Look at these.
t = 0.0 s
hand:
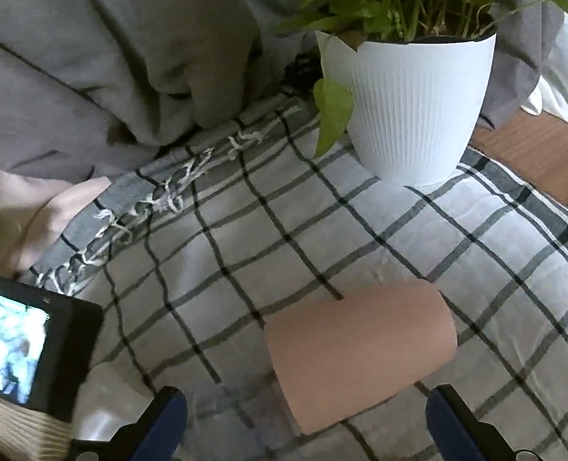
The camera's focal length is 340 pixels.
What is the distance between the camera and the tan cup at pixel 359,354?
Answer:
Roughly 16.7 centimeters.
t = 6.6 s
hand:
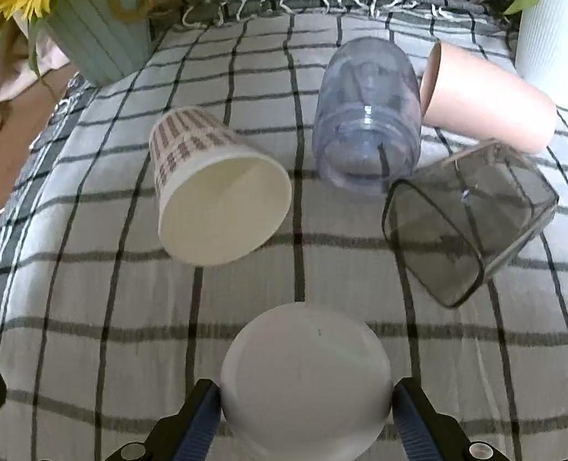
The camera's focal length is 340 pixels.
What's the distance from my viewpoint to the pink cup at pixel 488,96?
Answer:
Its depth is about 20.0 centimeters.
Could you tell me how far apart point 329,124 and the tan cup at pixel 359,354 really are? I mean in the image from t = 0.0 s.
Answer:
Looks like 14.3 centimeters.
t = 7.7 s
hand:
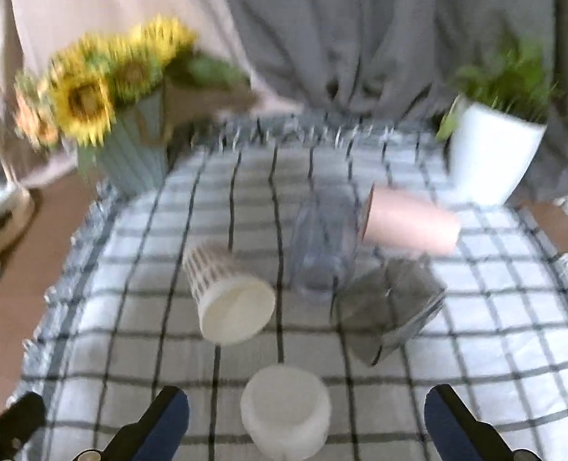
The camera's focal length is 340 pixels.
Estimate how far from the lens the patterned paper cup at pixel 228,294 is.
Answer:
Close to 27.4 centimeters.
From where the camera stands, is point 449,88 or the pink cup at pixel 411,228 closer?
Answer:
The pink cup at pixel 411,228 is closer to the camera.
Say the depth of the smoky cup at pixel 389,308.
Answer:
It's about 31.5 centimeters away.
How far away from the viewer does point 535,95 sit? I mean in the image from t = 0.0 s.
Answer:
31.4 centimeters.
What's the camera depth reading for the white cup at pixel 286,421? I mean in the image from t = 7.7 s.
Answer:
19.3 centimeters, roughly.
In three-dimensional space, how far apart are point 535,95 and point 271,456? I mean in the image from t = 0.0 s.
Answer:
They're about 48.0 centimeters apart.
